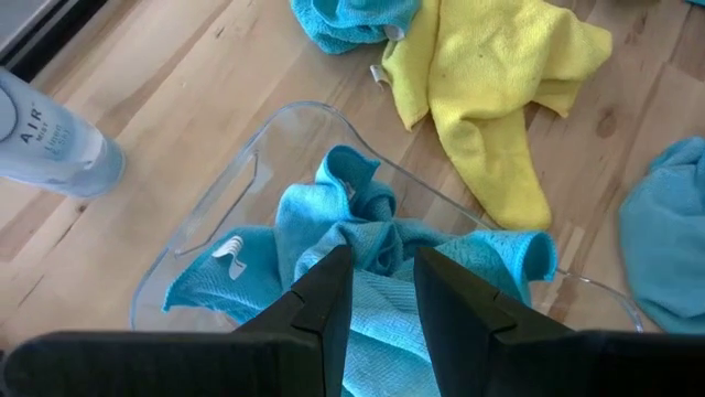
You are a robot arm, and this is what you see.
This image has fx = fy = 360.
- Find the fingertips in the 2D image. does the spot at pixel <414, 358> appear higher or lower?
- In the 2D image, the spot at pixel <414, 358> appears lower than the fingertips.
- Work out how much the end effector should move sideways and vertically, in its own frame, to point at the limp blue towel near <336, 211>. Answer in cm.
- You'd move 2.3 centimetres left and 3.0 centimetres down.
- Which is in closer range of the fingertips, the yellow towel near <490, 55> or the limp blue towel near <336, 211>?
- It's the limp blue towel.
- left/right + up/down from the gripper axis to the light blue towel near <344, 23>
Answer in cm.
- Move 2.0 centimetres left and 9.2 centimetres up.
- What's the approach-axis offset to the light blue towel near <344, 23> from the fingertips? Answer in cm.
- Approximately 22.0 centimetres.
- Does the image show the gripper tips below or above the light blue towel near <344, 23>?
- The gripper tips appear below the light blue towel near <344, 23> in the image.
